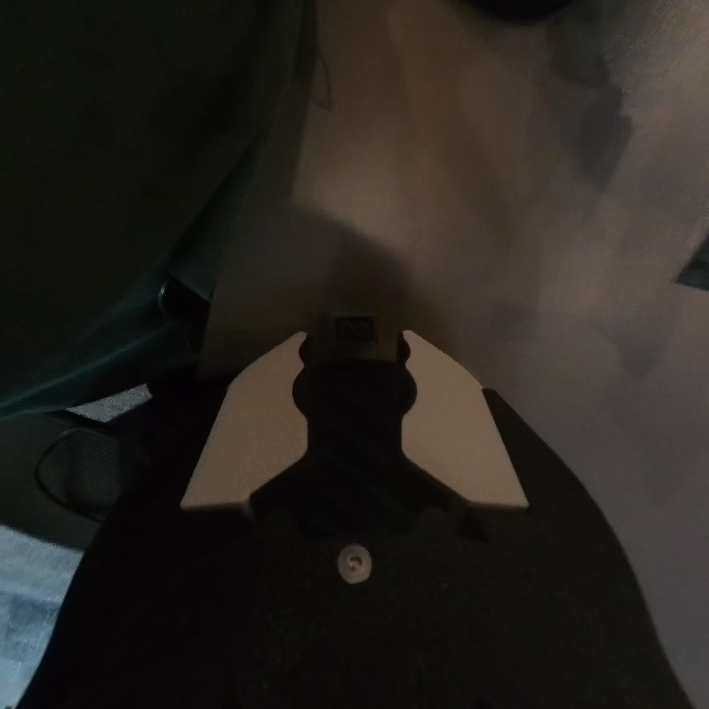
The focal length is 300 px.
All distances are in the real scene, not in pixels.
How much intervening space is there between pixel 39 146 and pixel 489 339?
188mm

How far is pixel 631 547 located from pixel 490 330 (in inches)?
6.16

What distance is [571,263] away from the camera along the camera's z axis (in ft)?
0.527

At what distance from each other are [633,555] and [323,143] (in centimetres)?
29.5

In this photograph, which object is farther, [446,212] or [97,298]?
[446,212]

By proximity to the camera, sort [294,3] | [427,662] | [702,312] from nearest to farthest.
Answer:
[427,662], [294,3], [702,312]

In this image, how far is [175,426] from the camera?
0.149 meters

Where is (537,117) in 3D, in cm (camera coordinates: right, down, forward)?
(9.4, -12.2, 15.3)

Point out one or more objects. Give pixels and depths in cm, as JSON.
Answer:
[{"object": "small brick", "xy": [355, 335], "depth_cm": 16.2}]

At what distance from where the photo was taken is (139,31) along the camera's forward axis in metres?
0.088

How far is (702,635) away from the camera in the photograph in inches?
7.17

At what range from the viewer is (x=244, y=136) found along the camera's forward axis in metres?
0.139

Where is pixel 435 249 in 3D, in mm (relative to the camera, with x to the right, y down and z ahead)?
(44, -57, 161)

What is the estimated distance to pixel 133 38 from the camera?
0.289 feet

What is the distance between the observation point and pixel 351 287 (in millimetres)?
163

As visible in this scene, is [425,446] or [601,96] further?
[601,96]

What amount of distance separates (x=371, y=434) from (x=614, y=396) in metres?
0.140

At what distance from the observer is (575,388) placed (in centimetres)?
16.8
